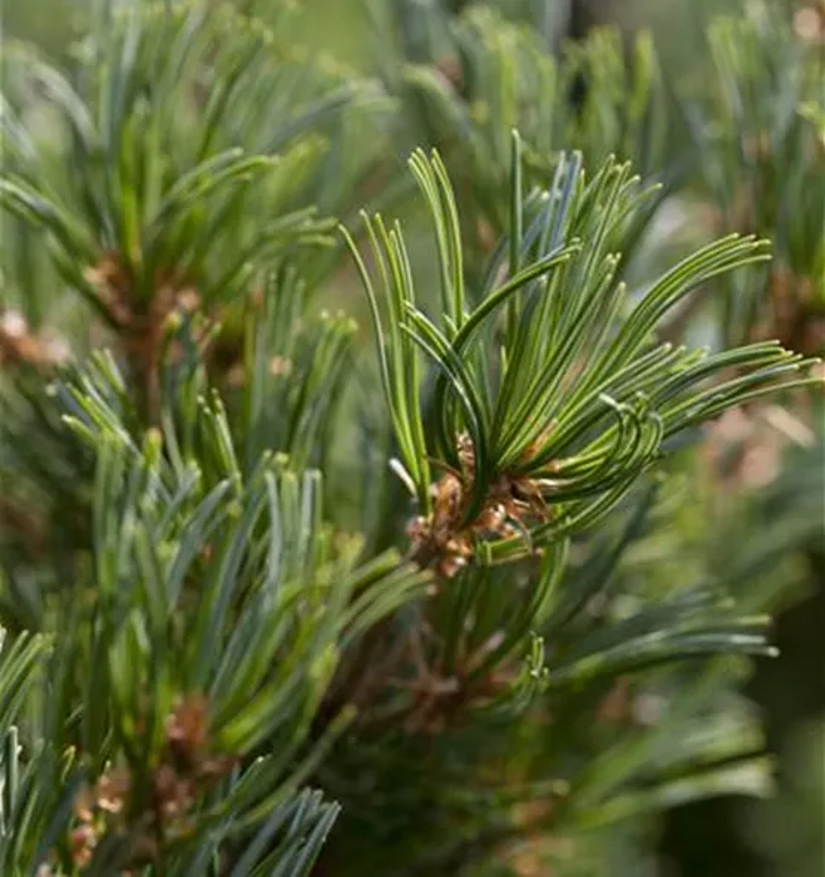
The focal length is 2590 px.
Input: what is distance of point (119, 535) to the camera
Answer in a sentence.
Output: Looking through the camera, point (119, 535) is about 31.0 cm away.
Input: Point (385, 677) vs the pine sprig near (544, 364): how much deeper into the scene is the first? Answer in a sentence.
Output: The range offset of point (385, 677) beyond the pine sprig near (544, 364) is 6.0 cm.
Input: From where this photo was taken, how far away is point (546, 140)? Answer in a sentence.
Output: The depth of point (546, 140) is 40.7 cm.
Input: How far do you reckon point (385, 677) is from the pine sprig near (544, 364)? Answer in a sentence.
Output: Going straight from point (385, 677) to the pine sprig near (544, 364) covers 7.7 cm.
